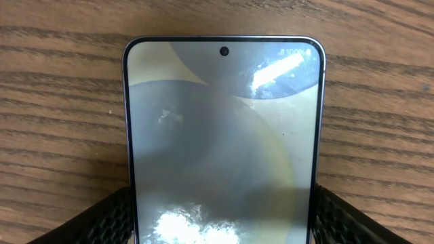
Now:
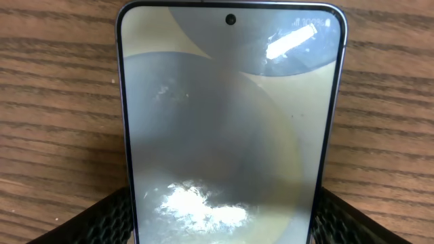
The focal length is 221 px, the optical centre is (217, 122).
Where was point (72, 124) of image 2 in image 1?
[68, 151]
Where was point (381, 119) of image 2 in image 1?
[354, 148]
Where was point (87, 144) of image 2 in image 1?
[81, 170]
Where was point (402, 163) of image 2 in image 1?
[376, 188]
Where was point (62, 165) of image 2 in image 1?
[55, 191]
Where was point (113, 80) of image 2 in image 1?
[110, 111]
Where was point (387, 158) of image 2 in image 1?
[362, 185]
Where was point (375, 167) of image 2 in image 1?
[352, 192]
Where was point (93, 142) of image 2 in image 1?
[87, 168]
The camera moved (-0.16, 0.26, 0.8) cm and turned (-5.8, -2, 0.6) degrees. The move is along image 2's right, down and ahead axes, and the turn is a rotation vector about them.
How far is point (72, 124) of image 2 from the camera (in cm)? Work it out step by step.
Same point in image 1: (68, 151)
Lens distortion: small
Corrected for the turn = (68, 151) rotated by (5.8, 2, -0.6) degrees = (80, 130)
Shift in x = 80 - 72 = 8 px, too small to triangulate
Depth ≈ 8.8 cm
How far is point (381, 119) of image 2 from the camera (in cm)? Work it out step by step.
Same point in image 1: (354, 148)
Lens distortion: small
Corrected for the turn = (354, 148) rotated by (5.8, 2, -0.6) degrees = (364, 124)
Shift in x = 364 - 381 = -17 px
Pixels from centre = 364 - 217 = 147 px
Depth = (focal length * move right - pixels from centre * move ahead) / shift = (221 * (-0.16) - 147 * 0.8) / (-17) = (-35.36 - 117.6) / (-17) = -152.96 / (-17) = 9.0 cm
